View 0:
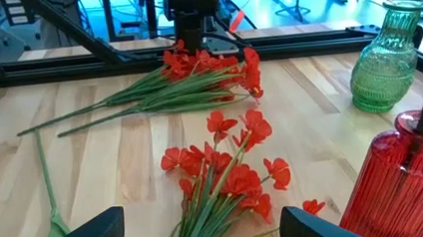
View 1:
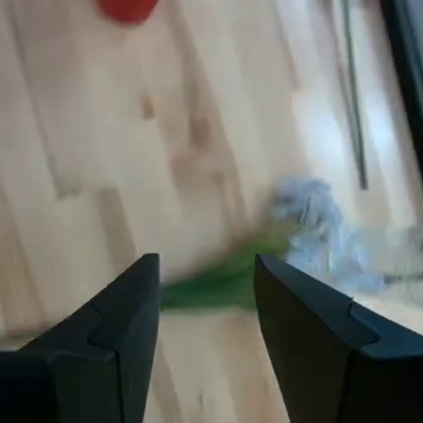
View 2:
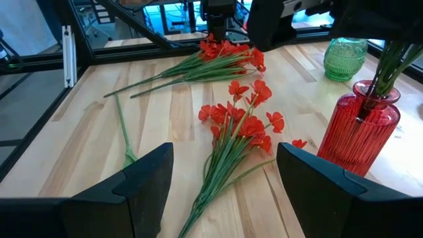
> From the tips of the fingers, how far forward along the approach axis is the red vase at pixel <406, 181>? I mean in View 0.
3.2 in in the pointing direction.
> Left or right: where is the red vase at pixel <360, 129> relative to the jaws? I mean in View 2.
I'd say right.
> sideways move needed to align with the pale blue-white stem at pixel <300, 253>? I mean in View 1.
Approximately 3.4 in right.
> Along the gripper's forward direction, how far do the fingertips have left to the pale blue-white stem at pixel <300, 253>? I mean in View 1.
Looks like 7.0 in.
